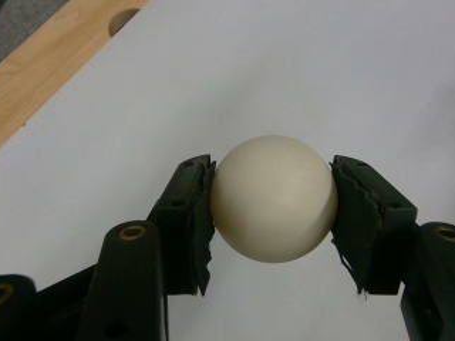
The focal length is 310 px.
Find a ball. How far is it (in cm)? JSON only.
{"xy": [273, 195], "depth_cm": 8.5}
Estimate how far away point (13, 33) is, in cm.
112.9
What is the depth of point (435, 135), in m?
0.268
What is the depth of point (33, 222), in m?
0.251
